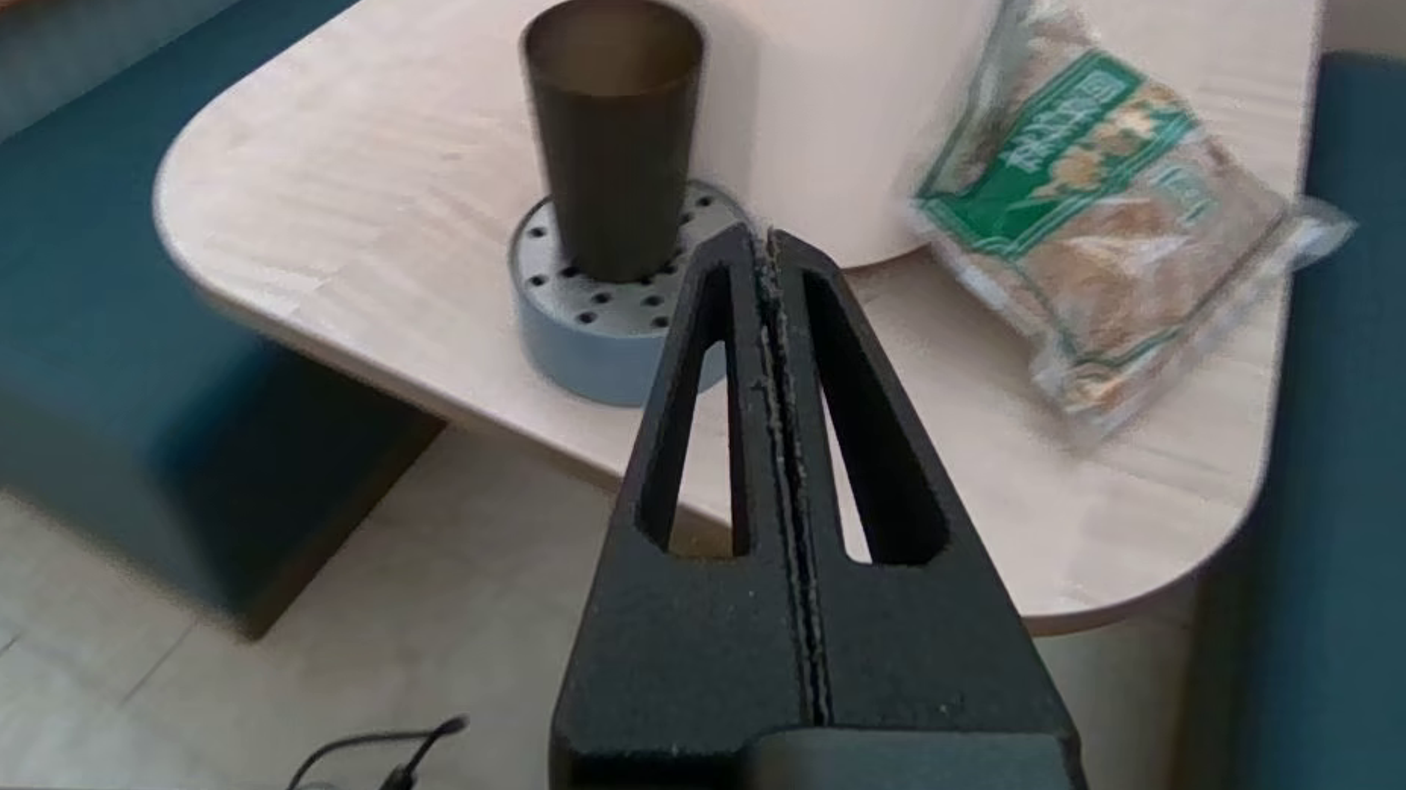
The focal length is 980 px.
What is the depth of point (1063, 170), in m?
0.482
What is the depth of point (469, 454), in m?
1.321
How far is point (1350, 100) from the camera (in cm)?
114.2
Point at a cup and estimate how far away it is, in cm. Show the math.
Position in the image: (613, 46)
Opposite edges: (539, 138), (692, 138)
Size in pixels = 692 - 539 = 153 px
True size ≈ 6.4 cm
Depth = focal length · true size / size in pixels = 980 · 6.4 / 153 = 41.0 cm
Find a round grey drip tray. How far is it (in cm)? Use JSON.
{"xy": [593, 326], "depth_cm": 44.2}
